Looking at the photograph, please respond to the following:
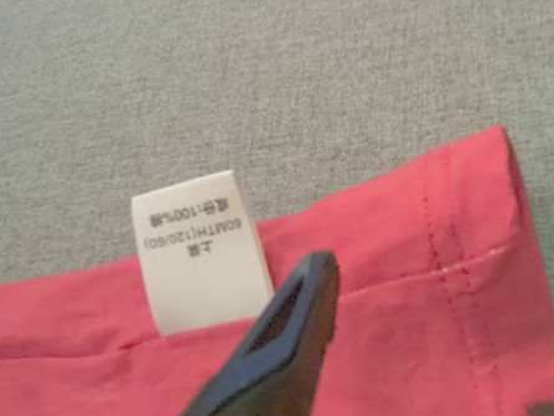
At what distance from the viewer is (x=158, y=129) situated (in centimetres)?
21.3

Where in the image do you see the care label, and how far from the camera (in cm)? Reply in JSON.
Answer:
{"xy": [197, 248], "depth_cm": 15.5}

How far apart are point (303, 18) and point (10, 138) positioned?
0.116m

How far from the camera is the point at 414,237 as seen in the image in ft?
0.436

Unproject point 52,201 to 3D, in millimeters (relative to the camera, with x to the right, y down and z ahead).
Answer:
(-69, -3, 219)

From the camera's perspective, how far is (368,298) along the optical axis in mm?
133

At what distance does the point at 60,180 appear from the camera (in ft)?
0.732

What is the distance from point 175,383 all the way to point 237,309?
0.022 meters

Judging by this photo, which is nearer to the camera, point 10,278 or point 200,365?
point 200,365

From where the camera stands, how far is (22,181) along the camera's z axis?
0.232 m

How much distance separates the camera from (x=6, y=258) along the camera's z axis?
21.4 centimetres

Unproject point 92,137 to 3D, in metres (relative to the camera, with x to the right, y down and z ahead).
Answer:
(-0.060, -0.024, 0.227)

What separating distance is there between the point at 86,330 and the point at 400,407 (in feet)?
0.297

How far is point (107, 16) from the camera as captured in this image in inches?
10.51

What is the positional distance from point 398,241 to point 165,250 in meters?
0.057

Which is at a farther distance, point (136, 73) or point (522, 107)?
point (136, 73)

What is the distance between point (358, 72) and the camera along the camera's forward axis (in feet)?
0.601
